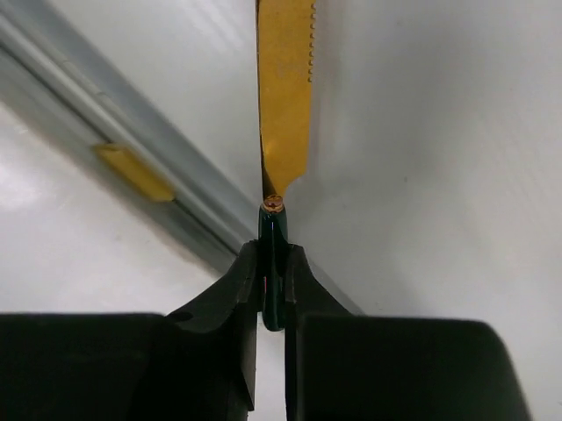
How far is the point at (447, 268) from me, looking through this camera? 0.163 meters
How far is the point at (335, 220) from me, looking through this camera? 0.156 meters
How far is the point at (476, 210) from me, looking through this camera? 0.140 meters
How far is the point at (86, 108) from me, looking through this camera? 0.140 meters
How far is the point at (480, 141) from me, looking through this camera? 0.121 meters
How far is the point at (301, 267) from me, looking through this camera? 0.113 meters
